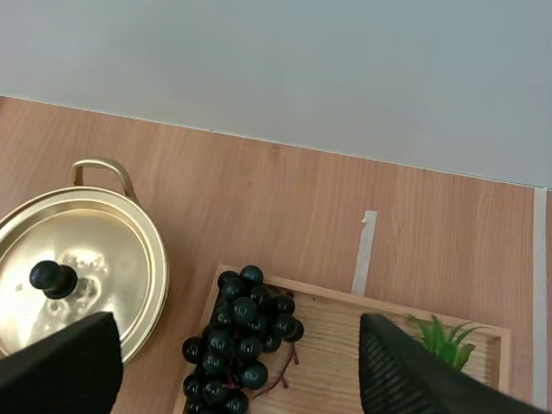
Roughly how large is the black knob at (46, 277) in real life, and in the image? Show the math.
Physical size: about 3.3 cm
Edges: (30, 273), (73, 286)
Apparent size = sqrt((73 - 30)^2 + (286 - 273)^2) = 45 px
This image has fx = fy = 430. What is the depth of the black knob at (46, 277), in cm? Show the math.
Distance from the camera = focal length * physical size / apparent size = 430 * 3.3 / 45 = 31.5 cm
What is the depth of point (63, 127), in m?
0.499
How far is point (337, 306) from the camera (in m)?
0.397
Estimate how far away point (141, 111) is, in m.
0.482
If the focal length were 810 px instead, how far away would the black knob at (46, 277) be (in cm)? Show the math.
Distance from the camera = focal length * physical size / apparent size = 810 * 3.3 / 45 = 59.4 cm
